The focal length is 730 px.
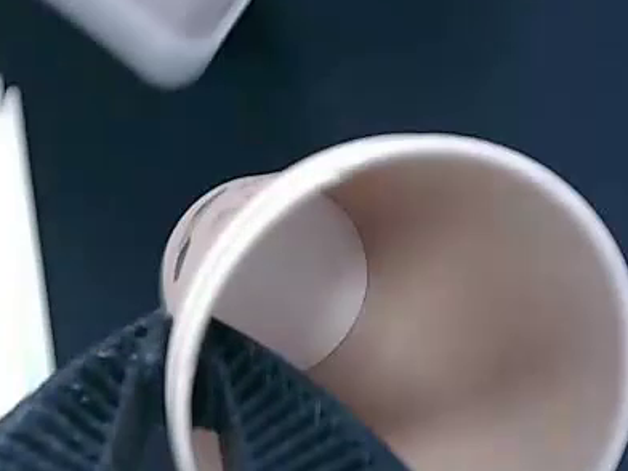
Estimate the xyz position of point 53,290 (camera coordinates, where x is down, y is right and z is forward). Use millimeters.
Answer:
(21, -99, 268)

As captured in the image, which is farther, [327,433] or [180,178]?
[180,178]

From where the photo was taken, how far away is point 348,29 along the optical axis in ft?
1.129

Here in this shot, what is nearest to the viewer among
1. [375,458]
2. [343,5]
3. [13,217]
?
[375,458]

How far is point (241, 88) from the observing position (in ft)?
1.037

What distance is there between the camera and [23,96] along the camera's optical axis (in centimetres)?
27.7

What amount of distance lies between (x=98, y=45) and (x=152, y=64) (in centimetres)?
2.8

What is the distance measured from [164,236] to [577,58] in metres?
0.241

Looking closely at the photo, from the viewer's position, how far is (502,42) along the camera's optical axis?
1.245ft

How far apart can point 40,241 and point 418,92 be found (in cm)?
18.9

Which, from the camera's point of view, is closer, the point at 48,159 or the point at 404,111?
the point at 48,159

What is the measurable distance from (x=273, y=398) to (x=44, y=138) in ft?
0.666

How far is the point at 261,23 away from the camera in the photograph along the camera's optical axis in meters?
0.327

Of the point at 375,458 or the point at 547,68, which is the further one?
the point at 547,68

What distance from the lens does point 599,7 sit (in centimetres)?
41.0

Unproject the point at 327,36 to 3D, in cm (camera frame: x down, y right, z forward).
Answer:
(-9.2, 0.6, 33.9)

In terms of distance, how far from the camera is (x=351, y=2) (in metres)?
0.348

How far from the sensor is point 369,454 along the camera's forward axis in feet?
0.331

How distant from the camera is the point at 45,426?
9.9cm

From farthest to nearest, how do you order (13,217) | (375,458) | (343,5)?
(343,5) > (13,217) > (375,458)

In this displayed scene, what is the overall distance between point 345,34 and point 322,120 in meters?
0.045

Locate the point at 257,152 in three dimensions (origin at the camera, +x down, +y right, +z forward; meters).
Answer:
(-0.036, -0.025, 0.314)

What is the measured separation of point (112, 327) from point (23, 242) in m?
0.047
